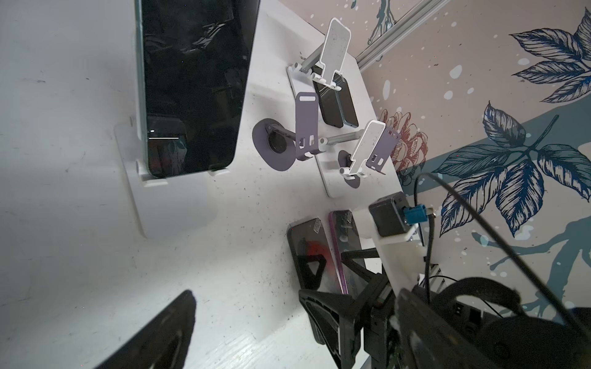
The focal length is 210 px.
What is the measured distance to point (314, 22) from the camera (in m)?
0.63

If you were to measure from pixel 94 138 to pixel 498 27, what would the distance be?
34.14 inches

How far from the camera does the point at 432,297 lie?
19.1cm

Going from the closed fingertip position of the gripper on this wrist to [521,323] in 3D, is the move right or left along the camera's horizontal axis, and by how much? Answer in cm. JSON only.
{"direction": "right", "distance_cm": 11.8}

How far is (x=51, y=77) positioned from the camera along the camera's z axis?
17.6 centimetres

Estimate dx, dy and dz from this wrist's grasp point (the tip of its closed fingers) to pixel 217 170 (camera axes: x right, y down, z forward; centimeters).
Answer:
(-6.8, -5.9, 9.3)

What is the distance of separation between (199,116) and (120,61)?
14.8cm

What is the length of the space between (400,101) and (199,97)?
0.75 meters

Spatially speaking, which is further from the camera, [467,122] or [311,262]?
[467,122]

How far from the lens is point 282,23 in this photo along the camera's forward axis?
0.48m

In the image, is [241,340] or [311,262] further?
[311,262]

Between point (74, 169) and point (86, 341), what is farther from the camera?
point (74, 169)

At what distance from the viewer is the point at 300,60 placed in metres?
0.48

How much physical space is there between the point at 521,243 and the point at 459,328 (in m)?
0.58

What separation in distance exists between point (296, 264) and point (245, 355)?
108 millimetres

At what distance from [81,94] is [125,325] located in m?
0.19

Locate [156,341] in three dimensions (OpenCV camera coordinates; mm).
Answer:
(-46, 50, 69)

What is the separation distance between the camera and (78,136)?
0.18 meters

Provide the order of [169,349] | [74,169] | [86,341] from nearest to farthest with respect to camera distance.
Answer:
1. [169,349]
2. [86,341]
3. [74,169]

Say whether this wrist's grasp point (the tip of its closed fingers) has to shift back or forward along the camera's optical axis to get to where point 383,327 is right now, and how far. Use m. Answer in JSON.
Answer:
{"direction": "forward", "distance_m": 0.079}

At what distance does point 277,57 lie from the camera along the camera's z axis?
0.42 metres

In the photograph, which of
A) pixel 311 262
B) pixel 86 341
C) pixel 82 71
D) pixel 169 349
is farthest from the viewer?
pixel 311 262

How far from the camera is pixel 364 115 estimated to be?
0.64 meters

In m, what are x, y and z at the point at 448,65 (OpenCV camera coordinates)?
(0.463, -0.320, 0.624)

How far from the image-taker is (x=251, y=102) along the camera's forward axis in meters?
0.33

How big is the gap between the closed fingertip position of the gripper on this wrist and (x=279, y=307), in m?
0.18

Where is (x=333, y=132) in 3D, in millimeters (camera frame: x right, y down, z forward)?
(91, -103, 481)
